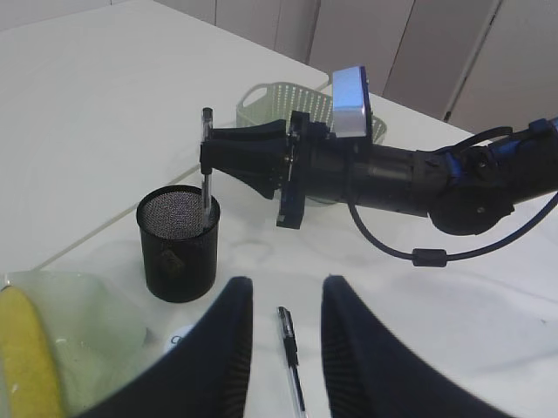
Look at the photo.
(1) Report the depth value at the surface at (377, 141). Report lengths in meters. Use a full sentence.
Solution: The surface at (377, 141) sits 0.633 m from the camera.
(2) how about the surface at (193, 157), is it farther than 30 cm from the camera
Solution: Yes.
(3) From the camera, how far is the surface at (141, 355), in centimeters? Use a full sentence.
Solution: The estimated depth of the surface at (141, 355) from the camera is 42.5 cm.
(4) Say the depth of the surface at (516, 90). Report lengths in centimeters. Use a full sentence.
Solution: Seen from the camera, the surface at (516, 90) lies at a depth of 186.7 cm.
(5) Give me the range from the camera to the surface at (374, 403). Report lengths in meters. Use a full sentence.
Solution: Looking through the camera, the surface at (374, 403) is about 0.063 m away.
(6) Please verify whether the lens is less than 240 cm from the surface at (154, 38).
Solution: Yes.
